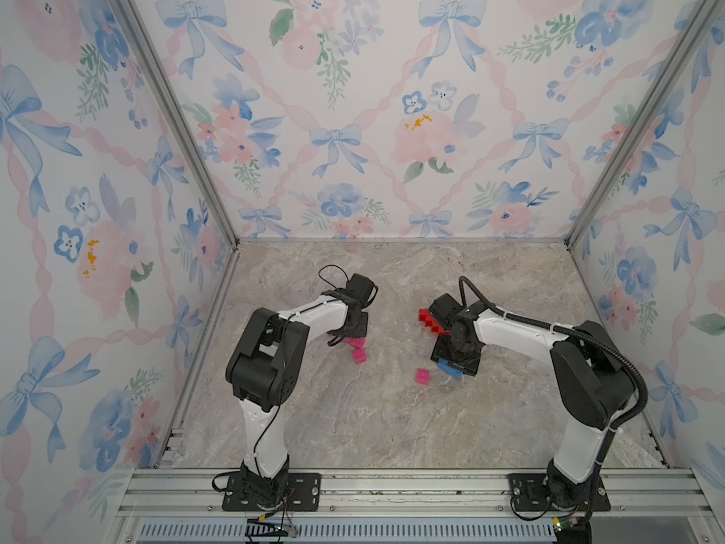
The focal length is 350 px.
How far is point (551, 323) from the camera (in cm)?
55.4
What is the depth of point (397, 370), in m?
0.936
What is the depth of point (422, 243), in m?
1.233
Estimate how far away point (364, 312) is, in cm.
69.6
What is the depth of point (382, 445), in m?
0.820
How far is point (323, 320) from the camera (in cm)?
60.3
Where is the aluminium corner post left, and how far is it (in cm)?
(226, 223), 118.3 cm
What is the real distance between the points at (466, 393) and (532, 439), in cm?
17.7
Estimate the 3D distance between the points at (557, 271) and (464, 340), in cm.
60.4
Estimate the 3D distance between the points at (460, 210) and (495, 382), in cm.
55.8
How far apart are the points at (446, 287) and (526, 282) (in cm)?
26.0
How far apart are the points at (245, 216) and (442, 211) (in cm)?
65.8
